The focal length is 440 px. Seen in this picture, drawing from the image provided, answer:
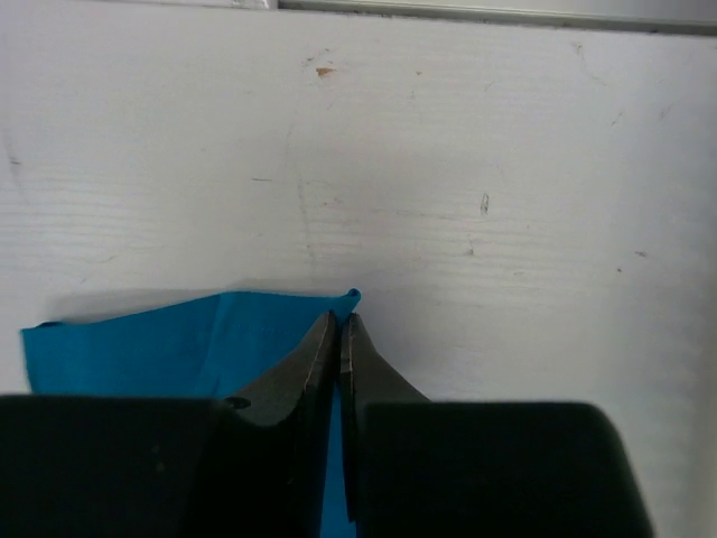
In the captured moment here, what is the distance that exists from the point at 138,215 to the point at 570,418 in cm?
18.4

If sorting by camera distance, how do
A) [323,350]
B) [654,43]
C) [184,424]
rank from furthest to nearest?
[654,43], [323,350], [184,424]

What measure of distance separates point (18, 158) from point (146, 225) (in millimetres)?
61

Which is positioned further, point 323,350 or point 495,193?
point 495,193

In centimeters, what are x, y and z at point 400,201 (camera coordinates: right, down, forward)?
(1.6, -2.9, 17.2)

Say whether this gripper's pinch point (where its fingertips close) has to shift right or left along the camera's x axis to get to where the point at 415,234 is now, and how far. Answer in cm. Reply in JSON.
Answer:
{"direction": "right", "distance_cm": 2.8}

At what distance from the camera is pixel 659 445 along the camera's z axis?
0.568 ft

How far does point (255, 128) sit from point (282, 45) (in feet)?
0.11

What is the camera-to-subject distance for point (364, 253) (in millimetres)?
174

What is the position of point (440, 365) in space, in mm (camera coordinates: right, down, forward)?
(33, 36, 176)

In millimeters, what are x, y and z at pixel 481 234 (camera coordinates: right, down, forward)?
(48, -16, 171)

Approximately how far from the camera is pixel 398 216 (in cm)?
17.2

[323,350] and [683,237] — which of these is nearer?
[323,350]

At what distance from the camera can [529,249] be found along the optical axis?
0.559ft

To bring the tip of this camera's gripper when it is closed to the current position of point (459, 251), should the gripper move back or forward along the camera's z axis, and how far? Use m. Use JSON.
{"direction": "forward", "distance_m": 0.023}

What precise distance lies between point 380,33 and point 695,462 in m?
0.21

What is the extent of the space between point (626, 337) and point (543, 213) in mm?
59

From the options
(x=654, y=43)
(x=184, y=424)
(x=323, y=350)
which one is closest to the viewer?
(x=184, y=424)

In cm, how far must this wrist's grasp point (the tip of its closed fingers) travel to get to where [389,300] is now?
3.2

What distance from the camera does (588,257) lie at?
16.9cm

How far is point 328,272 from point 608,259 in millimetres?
109

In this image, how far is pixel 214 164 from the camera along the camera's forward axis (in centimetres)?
17.5

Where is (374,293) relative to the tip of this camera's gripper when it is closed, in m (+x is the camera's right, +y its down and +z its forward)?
(0.013, -0.010, 0.026)

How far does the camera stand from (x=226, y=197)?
0.577 ft

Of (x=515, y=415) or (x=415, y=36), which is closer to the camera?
(x=515, y=415)

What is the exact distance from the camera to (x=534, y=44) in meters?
0.16

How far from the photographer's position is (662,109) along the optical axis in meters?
0.16
